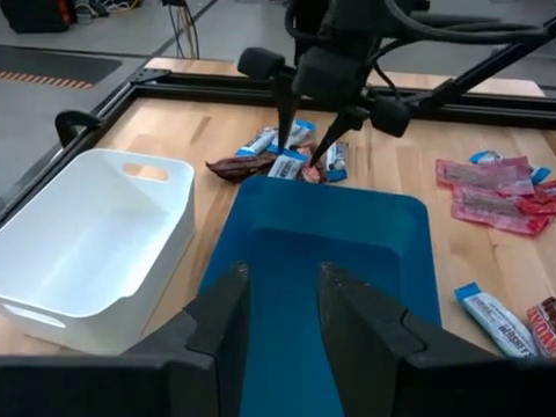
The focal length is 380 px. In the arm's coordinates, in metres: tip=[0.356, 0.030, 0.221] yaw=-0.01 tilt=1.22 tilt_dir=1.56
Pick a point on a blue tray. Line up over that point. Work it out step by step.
Blue tray: pixel (327, 250)
Spot straight below the gripper: below the picture
Error right in the picture ≈ 0.071 m
Error up in the picture ≈ 0.213 m
Picture right, in the arm's axes = (cos(yaw), sin(yaw)) = (cos(-0.01), sin(-0.01)) = (1.000, -0.010)
Picture up, in the arm's axes = (-sin(yaw), cos(yaw)) = (0.010, 1.000)
Move = error right * picture right + error up * picture up = 0.071 * (1.000, -0.010) + 0.213 * (0.010, 1.000) = (0.073, 0.212) m
Target = tip + move = (0.356, 0.030) + (0.073, 0.212) = (0.429, 0.242) m
Length of the move = sqrt(0.073^2 + 0.212^2) = 0.224 m
Lined up before the move (within 0.02 m)? 0.224 >= 0.02, so no
